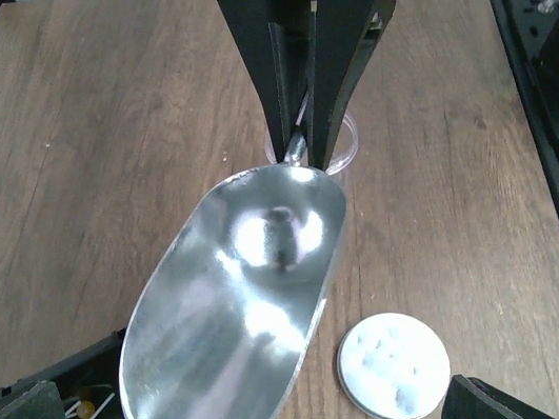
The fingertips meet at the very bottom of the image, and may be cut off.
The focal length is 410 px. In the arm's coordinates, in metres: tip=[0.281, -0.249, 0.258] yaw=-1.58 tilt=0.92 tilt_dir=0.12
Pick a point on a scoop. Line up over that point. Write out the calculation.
Scoop: pixel (238, 317)
Spot straight below the gripper: (263, 413)
Offset right in the image ~ -0.011 m
Offset up in the image ~ 0.033 m
Image right, in the arm's axes = (cos(yaw), sin(yaw)) = (cos(-1.58), sin(-1.58)) = (-0.009, -1.000)
Image up, in the arm's axes = (-sin(yaw), cos(yaw)) = (1.000, -0.009)
Move = offset right * image right + offset up * image up = -0.011 * (-0.009, -1.000) + 0.033 * (1.000, -0.009) = (0.033, 0.011) m
New position = tip + move = (0.281, -0.249) + (0.033, 0.011) = (0.314, -0.238) m
Length of the move = sqrt(0.033**2 + 0.011**2) = 0.035 m
Lined up to begin with (within 0.02 m)? 0.035 >= 0.02, so no
